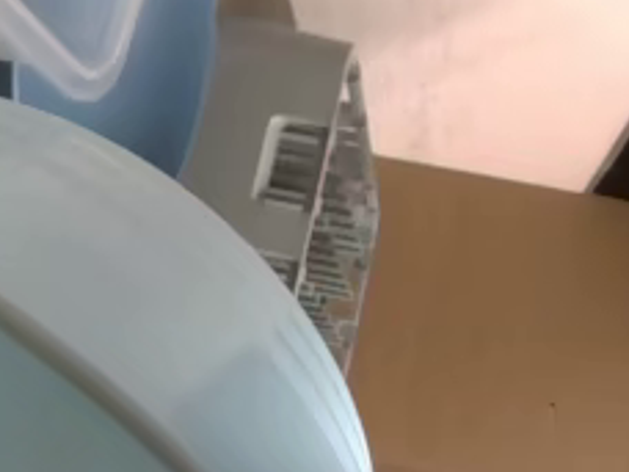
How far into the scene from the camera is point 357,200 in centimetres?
101.5

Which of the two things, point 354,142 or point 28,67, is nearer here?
point 28,67

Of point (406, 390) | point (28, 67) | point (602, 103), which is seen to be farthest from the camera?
point (406, 390)

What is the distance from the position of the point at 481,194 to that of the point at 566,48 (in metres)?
0.402

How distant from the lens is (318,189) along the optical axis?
0.609 m

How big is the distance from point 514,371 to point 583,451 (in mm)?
136

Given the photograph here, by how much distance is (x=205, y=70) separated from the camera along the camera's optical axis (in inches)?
18.77

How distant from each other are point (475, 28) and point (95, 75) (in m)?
0.663

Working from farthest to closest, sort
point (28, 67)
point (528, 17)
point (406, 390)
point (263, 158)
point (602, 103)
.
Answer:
point (406, 390) > point (602, 103) > point (528, 17) > point (263, 158) > point (28, 67)

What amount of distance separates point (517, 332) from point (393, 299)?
172 millimetres

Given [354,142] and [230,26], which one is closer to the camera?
[230,26]

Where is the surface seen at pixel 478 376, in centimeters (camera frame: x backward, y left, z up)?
(-117.1, -21.9, -18.7)

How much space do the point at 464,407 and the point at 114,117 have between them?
81.8 cm

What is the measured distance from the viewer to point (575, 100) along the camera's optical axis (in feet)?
3.134

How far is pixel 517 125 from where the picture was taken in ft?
3.461

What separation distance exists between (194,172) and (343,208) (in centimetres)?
26.7

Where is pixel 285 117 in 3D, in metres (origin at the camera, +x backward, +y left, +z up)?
(-0.623, 0.019, 0.080)

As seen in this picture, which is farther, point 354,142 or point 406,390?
point 406,390

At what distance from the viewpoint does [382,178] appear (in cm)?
125.6

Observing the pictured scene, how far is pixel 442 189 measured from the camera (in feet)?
4.055

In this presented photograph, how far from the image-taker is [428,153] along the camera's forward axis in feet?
3.973

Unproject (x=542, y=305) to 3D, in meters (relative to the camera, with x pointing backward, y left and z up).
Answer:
(-1.183, -0.306, -0.093)

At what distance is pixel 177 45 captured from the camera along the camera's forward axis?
0.472m
